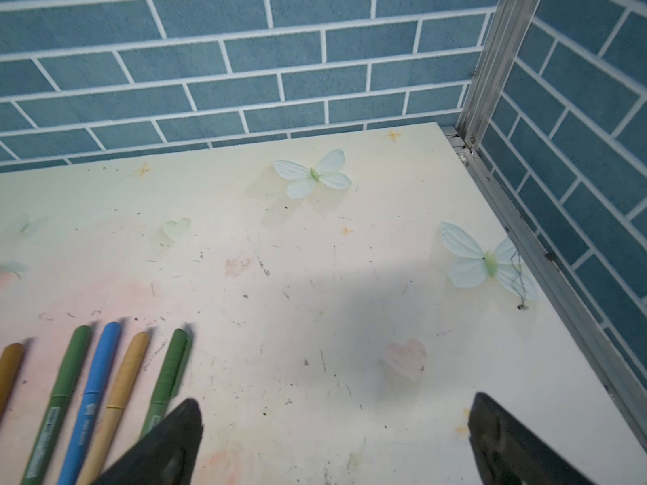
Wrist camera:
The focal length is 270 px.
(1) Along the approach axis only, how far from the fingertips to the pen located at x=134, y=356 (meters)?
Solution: 0.116 meters.
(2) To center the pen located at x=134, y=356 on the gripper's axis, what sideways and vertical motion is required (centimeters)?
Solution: Left 17.6 centimeters, down 10.0 centimeters.
